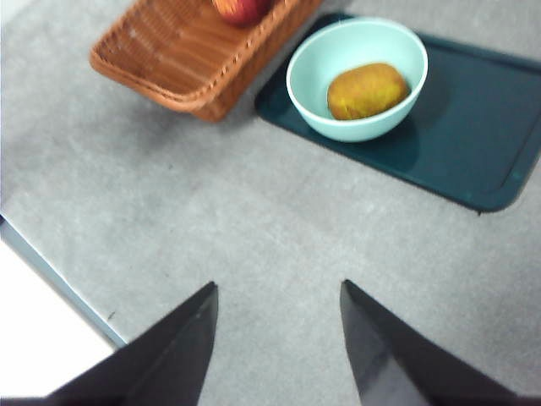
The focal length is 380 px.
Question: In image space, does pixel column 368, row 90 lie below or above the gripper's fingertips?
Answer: Pixel column 368, row 90 appears above the gripper's fingertips in the photo.

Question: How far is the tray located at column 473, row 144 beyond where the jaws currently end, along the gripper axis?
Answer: The along-axis distance from the fingertips to the tray located at column 473, row 144 works out to 22.6 centimetres.

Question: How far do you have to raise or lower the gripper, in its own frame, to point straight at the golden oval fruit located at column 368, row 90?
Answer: For the arm to point straight at the golden oval fruit located at column 368, row 90, its up/down shift in gripper coordinates is 4.2 centimetres up.

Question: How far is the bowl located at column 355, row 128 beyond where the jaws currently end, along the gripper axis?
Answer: The along-axis distance from the fingertips to the bowl located at column 355, row 128 works out to 21.6 centimetres.

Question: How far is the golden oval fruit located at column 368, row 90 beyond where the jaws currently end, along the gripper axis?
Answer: The along-axis distance from the fingertips to the golden oval fruit located at column 368, row 90 works out to 24.4 centimetres.

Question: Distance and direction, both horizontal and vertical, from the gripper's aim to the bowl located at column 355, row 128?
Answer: The sideways and vertical offset from the gripper's axis to the bowl located at column 355, row 128 is 6.5 centimetres to the right and 1.4 centimetres up.

